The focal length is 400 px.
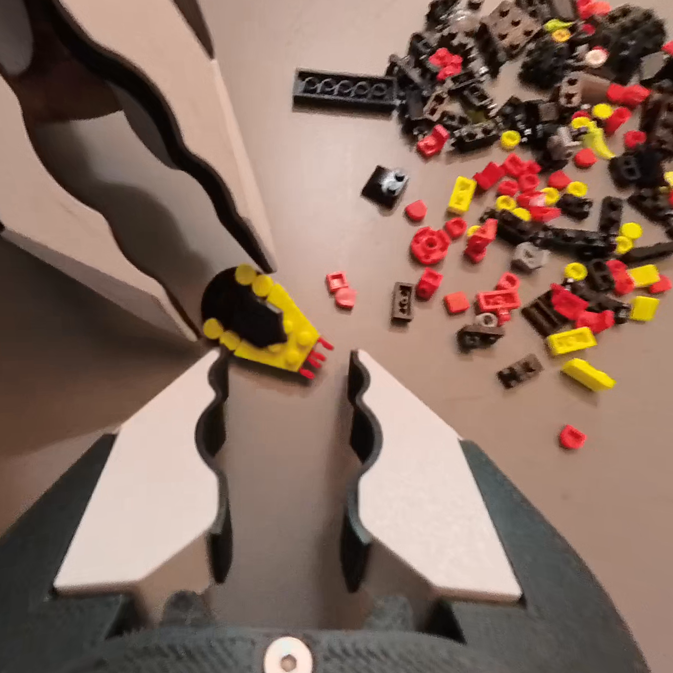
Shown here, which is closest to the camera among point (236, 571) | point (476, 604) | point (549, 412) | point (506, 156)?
point (476, 604)

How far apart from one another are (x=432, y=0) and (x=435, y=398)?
21.3 cm

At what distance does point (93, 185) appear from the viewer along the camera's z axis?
17.6 cm

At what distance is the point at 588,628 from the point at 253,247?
13.3 centimetres

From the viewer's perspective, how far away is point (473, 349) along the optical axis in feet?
0.568

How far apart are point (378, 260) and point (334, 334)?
1.57 inches

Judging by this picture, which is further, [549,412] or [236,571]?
[549,412]

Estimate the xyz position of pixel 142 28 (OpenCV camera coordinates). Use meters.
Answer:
(-0.053, -0.081, 0.113)

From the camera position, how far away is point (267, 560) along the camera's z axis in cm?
13.1

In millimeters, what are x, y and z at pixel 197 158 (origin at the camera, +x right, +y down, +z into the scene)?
(-43, -53, 126)

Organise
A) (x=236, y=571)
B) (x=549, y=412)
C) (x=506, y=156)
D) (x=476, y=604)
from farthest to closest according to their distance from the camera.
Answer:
(x=506, y=156) → (x=549, y=412) → (x=236, y=571) → (x=476, y=604)

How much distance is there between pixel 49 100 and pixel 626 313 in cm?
23.4

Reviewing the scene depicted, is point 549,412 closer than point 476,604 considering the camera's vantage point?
No

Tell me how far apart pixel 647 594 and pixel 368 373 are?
0.134 m

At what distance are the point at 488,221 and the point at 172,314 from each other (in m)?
0.133

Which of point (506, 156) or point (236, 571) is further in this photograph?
point (506, 156)

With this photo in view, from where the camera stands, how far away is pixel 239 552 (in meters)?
0.131

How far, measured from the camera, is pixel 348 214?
188mm

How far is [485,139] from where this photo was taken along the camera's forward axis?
20.6 cm

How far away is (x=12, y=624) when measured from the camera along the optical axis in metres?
0.047

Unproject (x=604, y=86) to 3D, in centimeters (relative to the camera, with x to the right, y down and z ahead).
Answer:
(12.4, -11.5, 22.4)

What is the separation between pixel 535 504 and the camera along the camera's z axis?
0.154 metres

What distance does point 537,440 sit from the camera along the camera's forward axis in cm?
16.3
